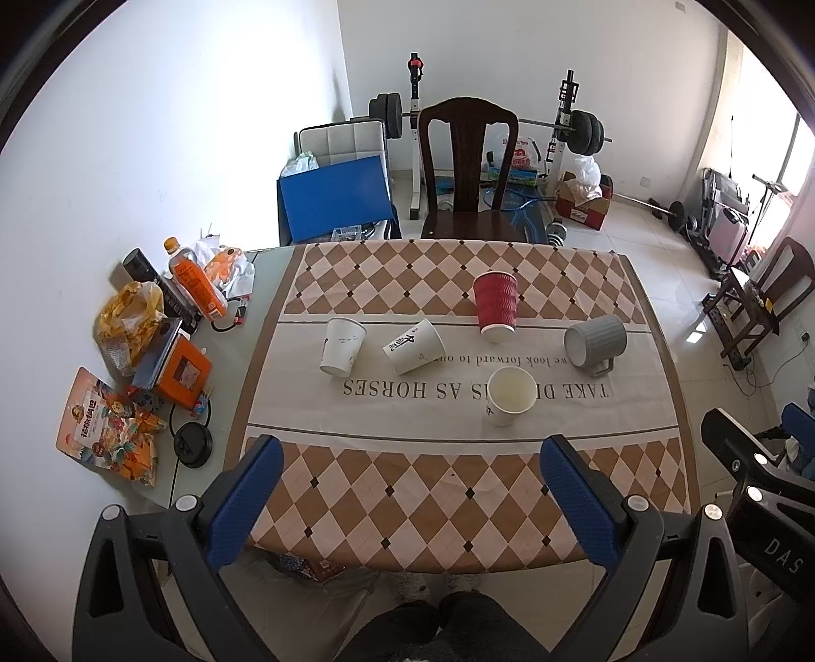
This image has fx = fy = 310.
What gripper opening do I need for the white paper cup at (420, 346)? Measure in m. 0.061 metres
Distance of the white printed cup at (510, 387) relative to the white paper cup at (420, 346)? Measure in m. 0.160 metres
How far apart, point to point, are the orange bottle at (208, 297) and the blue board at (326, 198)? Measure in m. 0.772 metres
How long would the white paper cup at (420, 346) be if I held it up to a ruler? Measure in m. 0.090 metres
